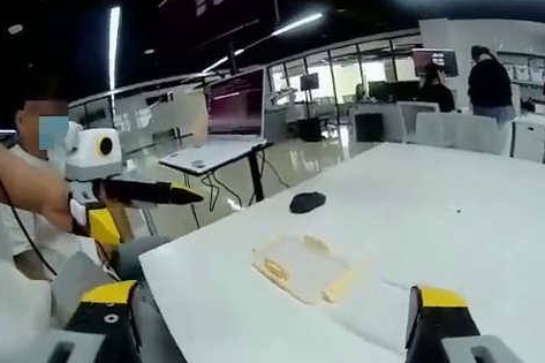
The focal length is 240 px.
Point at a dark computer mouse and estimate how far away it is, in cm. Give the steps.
Position in the image: (304, 203)
Endpoints: (290, 203), (324, 203)
Span in the image = 324 - 290 = 34 px
True span: about 8.9 cm
Depth = focal length * true span / span in the image = 240 * 8.9 / 34 = 62.8 cm
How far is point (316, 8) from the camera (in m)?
3.86
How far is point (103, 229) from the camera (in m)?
0.18
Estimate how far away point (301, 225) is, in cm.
54.3
